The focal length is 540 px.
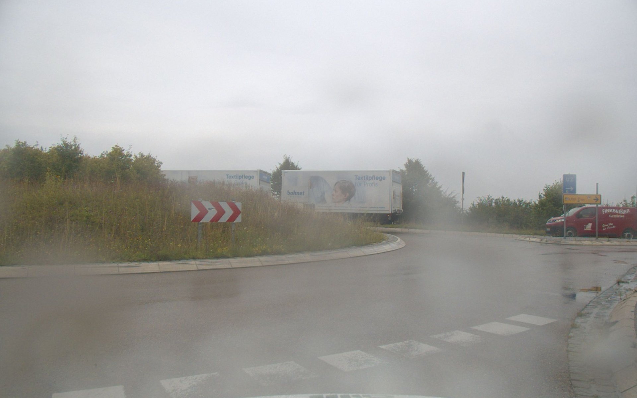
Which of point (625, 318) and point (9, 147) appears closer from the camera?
point (625, 318)

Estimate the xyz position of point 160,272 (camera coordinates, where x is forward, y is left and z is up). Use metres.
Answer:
(10.72, 3.28, -1.47)

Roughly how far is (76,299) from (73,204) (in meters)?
8.29

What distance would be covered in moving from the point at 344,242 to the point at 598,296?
27.1ft

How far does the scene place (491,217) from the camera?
42.2 m

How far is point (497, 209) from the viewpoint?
46.7 m

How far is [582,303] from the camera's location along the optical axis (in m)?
8.12

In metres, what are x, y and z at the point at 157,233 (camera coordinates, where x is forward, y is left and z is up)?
(13.19, 4.10, -0.88)

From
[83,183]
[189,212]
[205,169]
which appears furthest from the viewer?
[205,169]

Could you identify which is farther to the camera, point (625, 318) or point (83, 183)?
point (83, 183)

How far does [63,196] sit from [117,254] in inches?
189

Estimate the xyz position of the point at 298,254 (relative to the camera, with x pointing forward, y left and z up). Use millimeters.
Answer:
(13768, 644, -1440)

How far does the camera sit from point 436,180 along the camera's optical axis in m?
43.6

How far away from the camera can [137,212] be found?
15086 mm

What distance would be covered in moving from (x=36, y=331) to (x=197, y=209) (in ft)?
24.4

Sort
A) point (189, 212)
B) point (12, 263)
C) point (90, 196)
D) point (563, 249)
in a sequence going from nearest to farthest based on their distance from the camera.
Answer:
point (12, 263) → point (189, 212) → point (90, 196) → point (563, 249)

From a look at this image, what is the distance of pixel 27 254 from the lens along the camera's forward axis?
427 inches

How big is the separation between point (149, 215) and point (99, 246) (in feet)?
5.32

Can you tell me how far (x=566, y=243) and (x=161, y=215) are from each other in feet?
59.4

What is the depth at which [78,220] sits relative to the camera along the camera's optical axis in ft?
47.0

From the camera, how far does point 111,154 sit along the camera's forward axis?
2010cm

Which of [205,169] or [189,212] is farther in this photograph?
[205,169]

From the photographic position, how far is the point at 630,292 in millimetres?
8652
